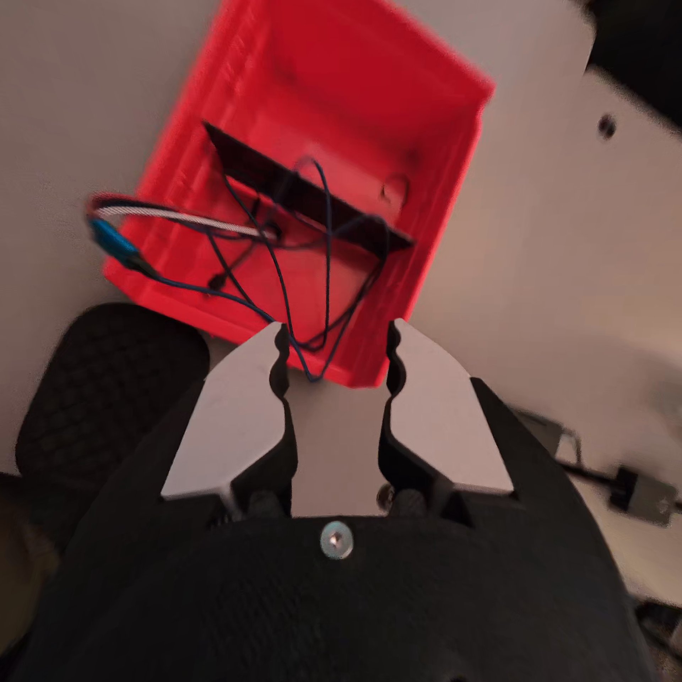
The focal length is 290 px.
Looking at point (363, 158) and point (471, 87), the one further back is point (363, 158).
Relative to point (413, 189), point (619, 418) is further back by 0.153 m.
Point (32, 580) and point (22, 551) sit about 0.047 m from each other.
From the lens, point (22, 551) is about 0.361 m away.
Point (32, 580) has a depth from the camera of 0.371 m.
